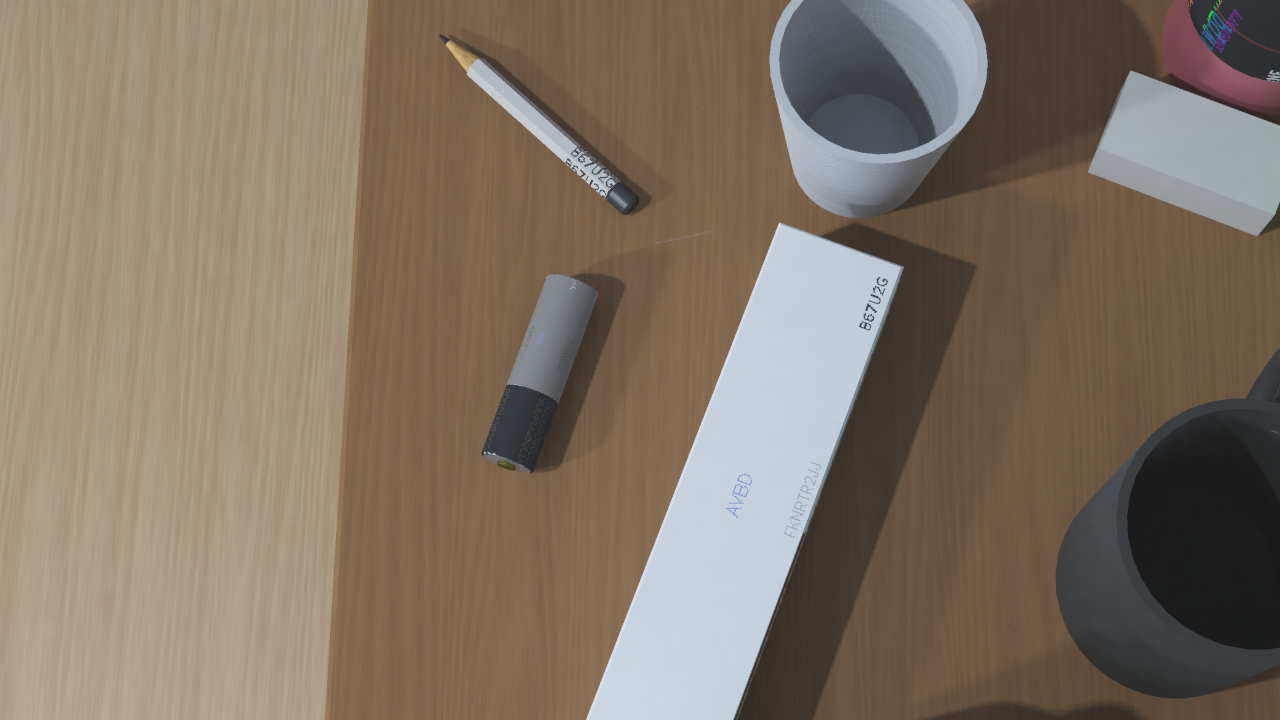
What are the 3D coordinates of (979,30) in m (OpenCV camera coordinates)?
(0.105, -0.102, 0.656)

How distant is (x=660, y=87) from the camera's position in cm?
74.2

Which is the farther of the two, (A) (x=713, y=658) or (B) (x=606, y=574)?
(B) (x=606, y=574)

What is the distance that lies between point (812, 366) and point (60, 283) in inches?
41.46

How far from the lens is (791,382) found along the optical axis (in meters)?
0.68

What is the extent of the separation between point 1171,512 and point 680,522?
0.538 feet

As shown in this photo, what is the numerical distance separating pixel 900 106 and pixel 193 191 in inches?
39.01

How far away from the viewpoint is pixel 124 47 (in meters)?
1.65

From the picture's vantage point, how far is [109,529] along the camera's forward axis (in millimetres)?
1557

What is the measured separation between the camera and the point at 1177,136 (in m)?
0.71

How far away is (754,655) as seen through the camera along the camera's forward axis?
2.148 feet

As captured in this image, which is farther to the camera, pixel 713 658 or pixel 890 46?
pixel 890 46

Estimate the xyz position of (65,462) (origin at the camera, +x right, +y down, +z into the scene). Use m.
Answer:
(-0.425, 0.076, 1.570)

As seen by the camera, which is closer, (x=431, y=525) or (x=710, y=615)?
(x=710, y=615)

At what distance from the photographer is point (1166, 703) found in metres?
0.68

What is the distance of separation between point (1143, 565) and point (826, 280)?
0.456 ft

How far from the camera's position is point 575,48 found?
0.75 metres
